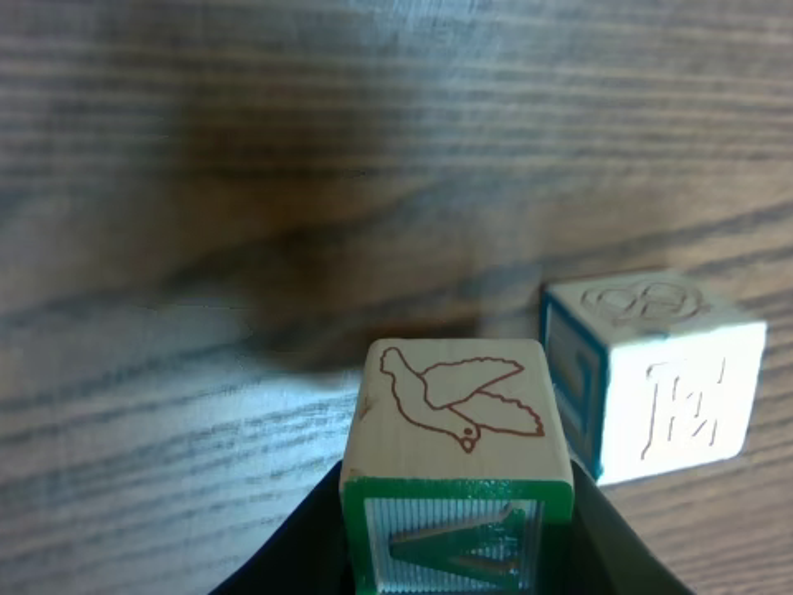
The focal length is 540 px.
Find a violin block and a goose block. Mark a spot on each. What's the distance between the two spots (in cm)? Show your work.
Violin block: at (455, 476), depth ≈ 7.0 cm
Goose block: at (653, 346), depth ≈ 8.9 cm
Offset across the image ≈ 3.6 cm
Depth offset = 8.9 - 7.0 = 1.9 cm
Total distance = √(offset across the image² + depth offset²) = √(3.6² + 1.9²) = 4.1 cm
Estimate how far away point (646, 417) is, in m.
0.094
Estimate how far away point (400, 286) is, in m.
0.107
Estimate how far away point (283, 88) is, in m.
0.089
